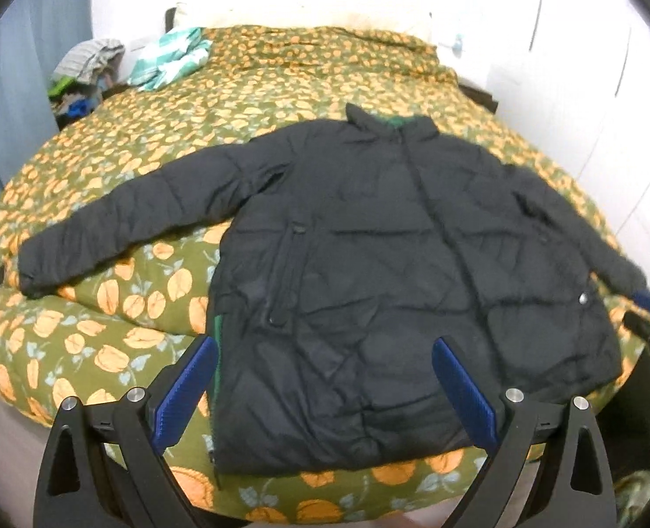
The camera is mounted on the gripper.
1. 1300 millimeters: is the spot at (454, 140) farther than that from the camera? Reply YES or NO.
NO
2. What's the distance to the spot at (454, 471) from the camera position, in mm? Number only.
158
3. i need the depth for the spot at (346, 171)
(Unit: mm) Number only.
396
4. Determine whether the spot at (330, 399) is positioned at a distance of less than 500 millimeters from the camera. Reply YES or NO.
YES
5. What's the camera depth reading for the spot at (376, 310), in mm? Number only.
229
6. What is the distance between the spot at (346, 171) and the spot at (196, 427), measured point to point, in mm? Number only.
379
